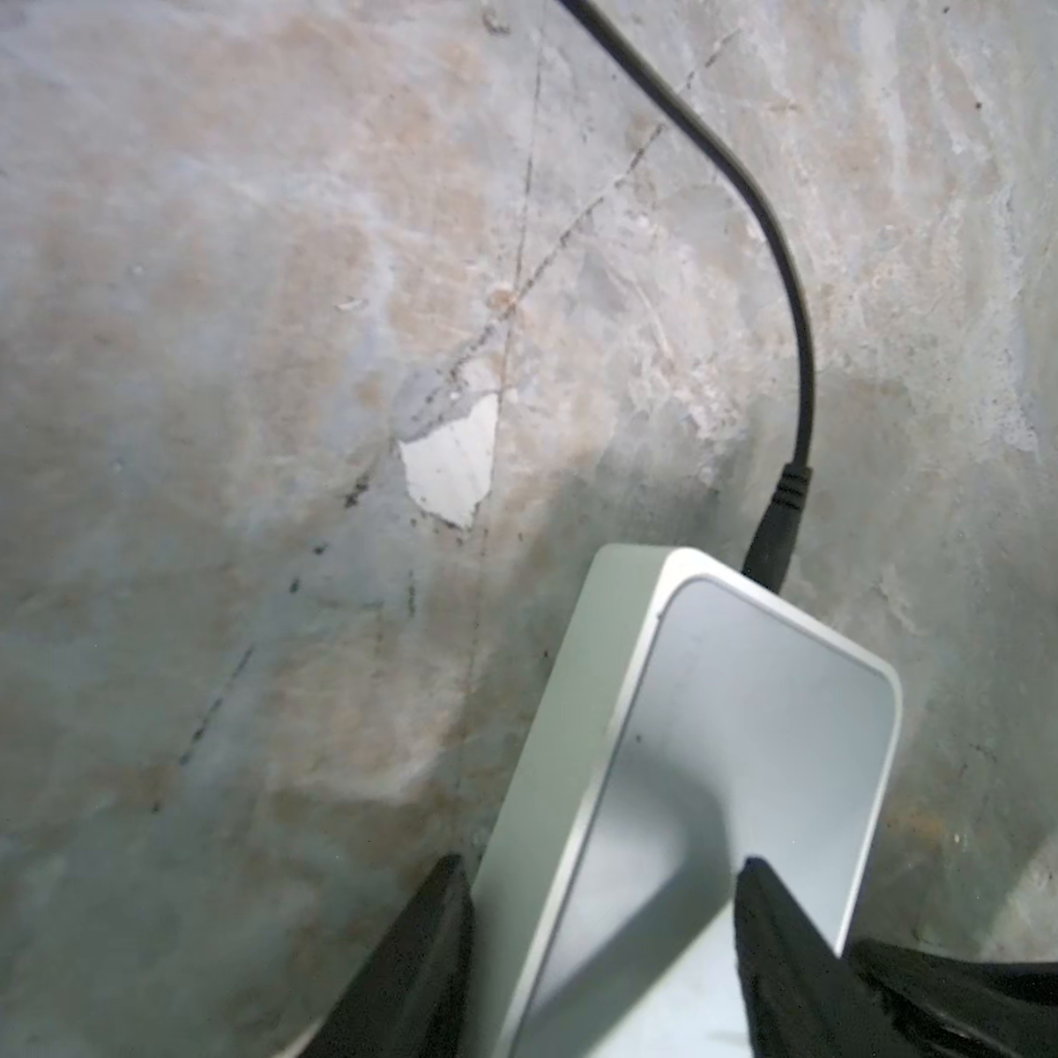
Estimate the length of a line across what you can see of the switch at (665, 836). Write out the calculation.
Real size ≈ 6.7 cm
Endpoints: (512, 778), (854, 907)
Apparent size = √((854 - 512)² + (907 - 778)²) = 366 px
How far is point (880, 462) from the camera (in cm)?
15.2
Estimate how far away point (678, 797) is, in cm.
9.2
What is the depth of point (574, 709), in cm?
9.6
